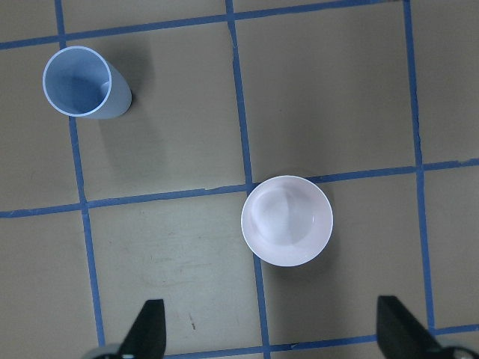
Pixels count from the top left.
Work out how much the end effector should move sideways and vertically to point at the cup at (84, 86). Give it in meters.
0.224 metres to the left, then 0.148 metres up

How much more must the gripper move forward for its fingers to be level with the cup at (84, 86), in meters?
0.317 metres

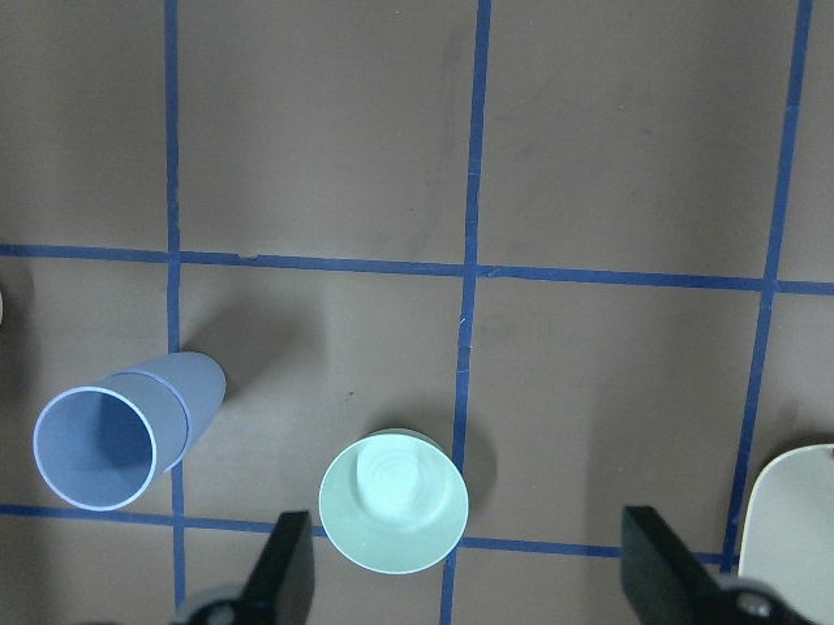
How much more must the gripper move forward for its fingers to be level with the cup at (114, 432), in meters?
0.272 metres

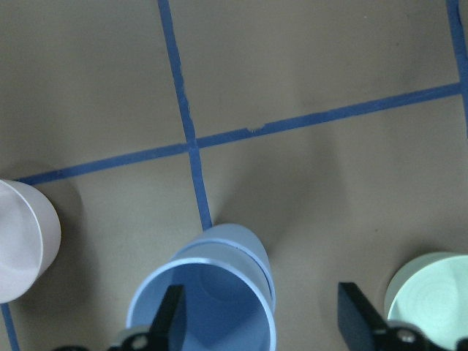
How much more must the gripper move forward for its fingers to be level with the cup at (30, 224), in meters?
0.182 metres

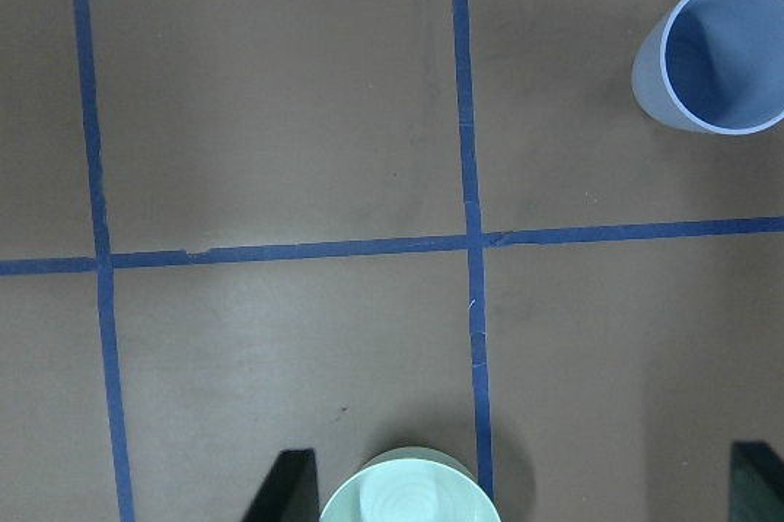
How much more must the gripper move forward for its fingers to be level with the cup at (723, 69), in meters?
0.280 metres

